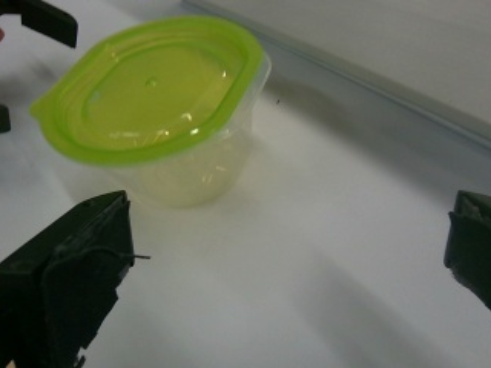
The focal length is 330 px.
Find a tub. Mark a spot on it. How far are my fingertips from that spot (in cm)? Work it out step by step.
Where the fingertips would meet: pixel (285, 203), depth ≈ 11.2 cm
Tub: pixel (157, 108), depth ≈ 15.5 cm
Forward = object depth − fingertip depth = 15.5 − 11.2 = 4.3 cm
Right of the fingertips ≈ -5.6 cm
Down from the fingertips ≈ -4.2 cm
Distance = √(forward² + right² + down²) = √(4.3² + (-5.6)² + (-4.2)²) = 8.2 cm
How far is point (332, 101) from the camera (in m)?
0.215
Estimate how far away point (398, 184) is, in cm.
17.3
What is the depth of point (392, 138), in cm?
19.1
